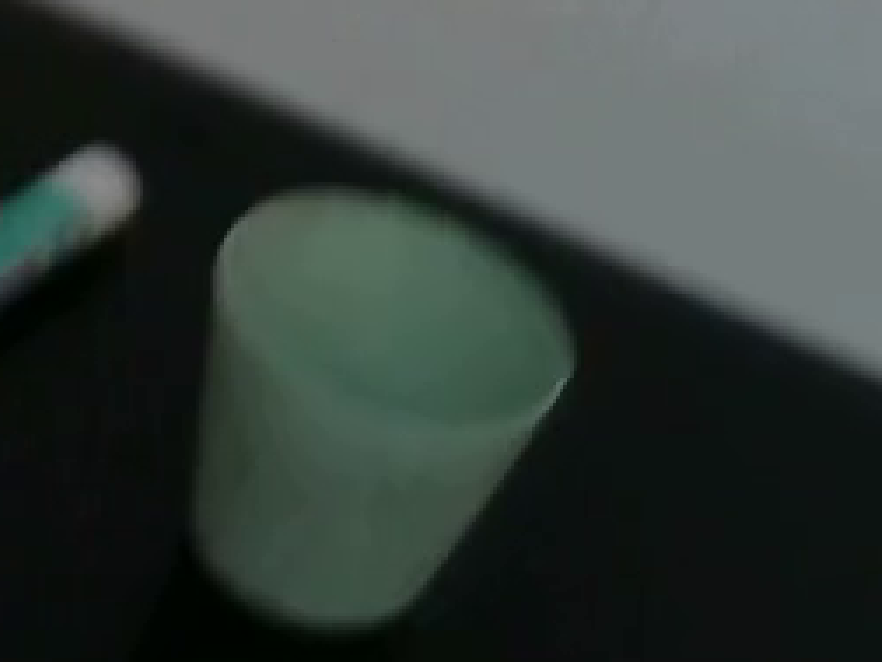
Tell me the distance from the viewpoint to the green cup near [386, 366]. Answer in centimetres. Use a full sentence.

Measured from the camera, the green cup near [386, 366] is 58.2 centimetres away.

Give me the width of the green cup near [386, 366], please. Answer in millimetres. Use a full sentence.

Width-wise, the green cup near [386, 366] comes in at 82 millimetres.

